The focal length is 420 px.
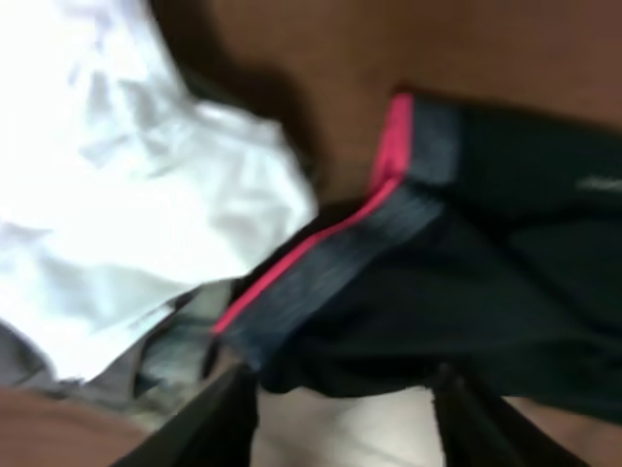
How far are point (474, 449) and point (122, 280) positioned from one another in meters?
0.26

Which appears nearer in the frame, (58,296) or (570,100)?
(58,296)

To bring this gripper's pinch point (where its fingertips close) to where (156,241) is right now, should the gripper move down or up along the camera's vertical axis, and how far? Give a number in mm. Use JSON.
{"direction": "up", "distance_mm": 29}

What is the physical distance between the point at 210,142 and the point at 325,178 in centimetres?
11.9

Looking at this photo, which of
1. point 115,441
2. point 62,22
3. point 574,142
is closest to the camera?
point 62,22

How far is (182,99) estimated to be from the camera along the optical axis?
272mm

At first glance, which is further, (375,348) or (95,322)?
(375,348)

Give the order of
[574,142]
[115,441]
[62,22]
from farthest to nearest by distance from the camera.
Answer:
[115,441] → [574,142] → [62,22]

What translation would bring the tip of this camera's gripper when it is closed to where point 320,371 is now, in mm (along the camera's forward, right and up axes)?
(242, 1, -76)

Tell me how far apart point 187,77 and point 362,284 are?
22.2 centimetres

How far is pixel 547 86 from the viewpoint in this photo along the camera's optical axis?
1.058ft

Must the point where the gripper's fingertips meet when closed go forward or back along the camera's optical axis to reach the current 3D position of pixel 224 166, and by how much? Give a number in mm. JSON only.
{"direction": "forward", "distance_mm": 165}

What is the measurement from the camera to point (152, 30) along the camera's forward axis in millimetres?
275

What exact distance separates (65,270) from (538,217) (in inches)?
13.61

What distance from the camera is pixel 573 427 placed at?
332 mm

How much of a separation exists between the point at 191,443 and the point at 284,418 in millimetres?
334

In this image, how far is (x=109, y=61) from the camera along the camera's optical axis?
27.0 centimetres

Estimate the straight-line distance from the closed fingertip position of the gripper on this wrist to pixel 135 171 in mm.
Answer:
208

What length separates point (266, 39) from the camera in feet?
1.16

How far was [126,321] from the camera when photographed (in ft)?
0.93

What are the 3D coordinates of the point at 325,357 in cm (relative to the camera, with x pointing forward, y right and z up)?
(33.3, 1.2, -9.8)

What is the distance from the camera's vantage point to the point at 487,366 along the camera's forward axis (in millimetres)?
334

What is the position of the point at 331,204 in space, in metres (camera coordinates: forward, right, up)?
(0.354, 0.017, 0.024)

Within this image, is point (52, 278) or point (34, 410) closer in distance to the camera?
point (52, 278)

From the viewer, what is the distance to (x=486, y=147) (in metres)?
0.33

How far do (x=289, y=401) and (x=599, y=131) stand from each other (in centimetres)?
34.2

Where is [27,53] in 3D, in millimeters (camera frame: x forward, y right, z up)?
(260, -166, 106)
